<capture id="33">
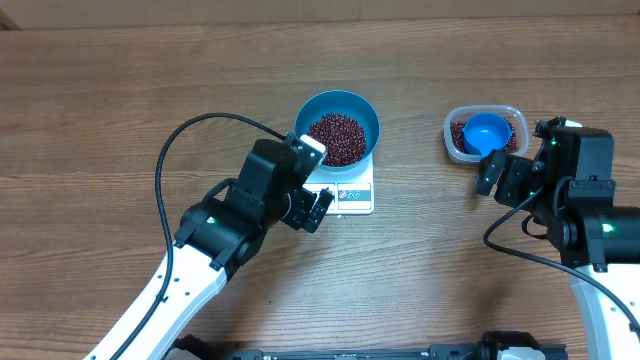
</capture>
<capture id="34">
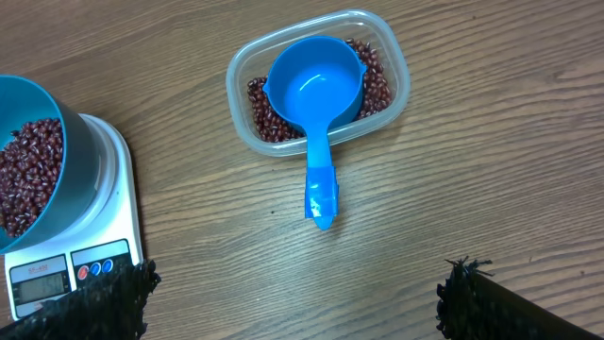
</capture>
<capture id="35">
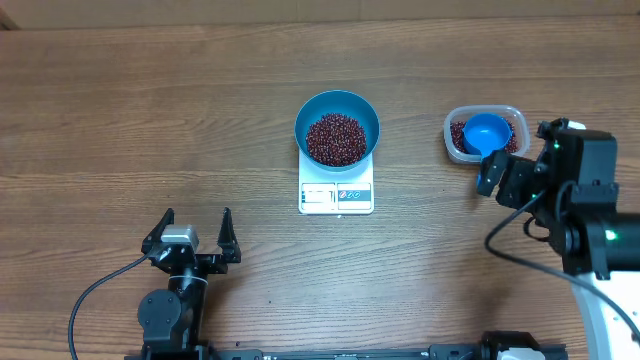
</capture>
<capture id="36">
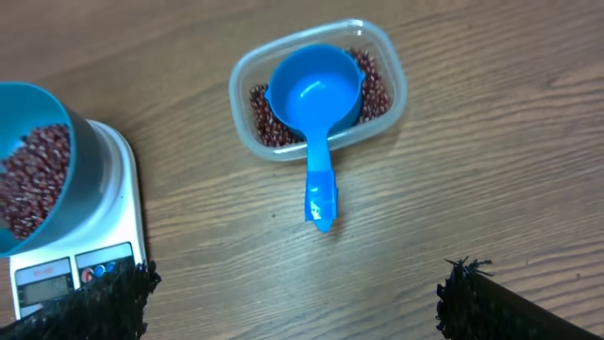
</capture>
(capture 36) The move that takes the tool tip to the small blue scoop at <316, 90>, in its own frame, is 17 millimetres to the right, 12 millimetres up and 260 millimetres forward.
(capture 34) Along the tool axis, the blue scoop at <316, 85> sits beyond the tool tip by 250 millimetres.
